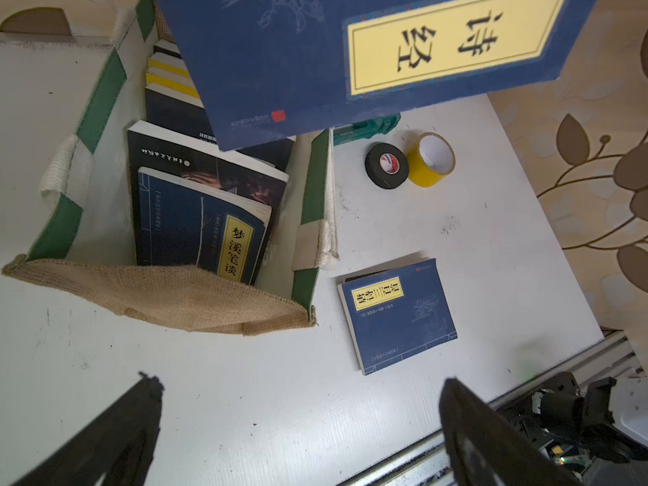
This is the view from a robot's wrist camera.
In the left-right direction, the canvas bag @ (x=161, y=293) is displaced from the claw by 0.10 meters left.
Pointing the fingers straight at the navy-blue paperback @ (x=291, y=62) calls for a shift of 0.00 meters left and 0.10 meters up.
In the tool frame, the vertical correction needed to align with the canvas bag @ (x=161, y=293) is 0.04 meters down.
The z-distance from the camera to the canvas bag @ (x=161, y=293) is 0.20 meters.
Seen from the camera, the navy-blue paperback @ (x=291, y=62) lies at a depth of 0.14 meters.
